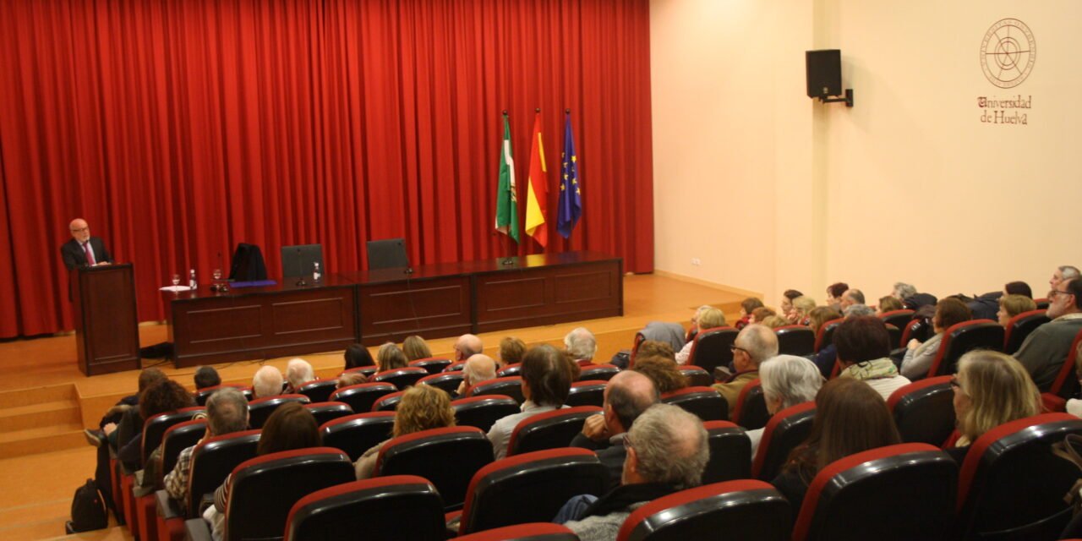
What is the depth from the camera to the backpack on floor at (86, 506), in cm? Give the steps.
Edge pixels: (87, 479), (87, 532)
True size across the line of sight ≈ 28.1 cm
Size in pixels = 532 - 479 = 53 px
Focal length ≈ 990 px
Depth = focal length · true size / size in pixels = 990 · 28.1 / 53 = 524.9 cm
